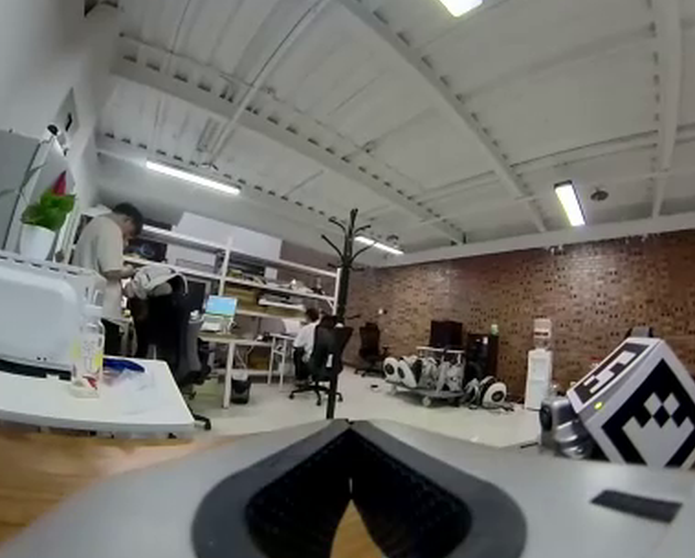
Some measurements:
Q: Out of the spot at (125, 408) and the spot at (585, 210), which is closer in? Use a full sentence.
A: Of the spot at (585, 210) and the spot at (125, 408), the one nearer the lens is the spot at (125, 408).
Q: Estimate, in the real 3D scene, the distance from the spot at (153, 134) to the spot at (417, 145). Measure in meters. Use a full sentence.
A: The distance from the spot at (153, 134) to the spot at (417, 145) is 2.91 metres.
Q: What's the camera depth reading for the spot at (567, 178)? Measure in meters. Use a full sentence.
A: Along the camera's viewing axis, the spot at (567, 178) is 2.56 metres out.
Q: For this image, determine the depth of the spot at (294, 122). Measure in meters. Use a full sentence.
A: Measured from the camera, the spot at (294, 122) is 2.41 metres away.
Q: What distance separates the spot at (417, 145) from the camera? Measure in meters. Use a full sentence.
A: The z-distance from the camera to the spot at (417, 145) is 2.60 metres.
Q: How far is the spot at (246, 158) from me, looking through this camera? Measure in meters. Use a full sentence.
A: From the viewpoint of this photo, the spot at (246, 158) is 3.04 metres away.
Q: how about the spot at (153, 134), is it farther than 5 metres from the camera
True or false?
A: false
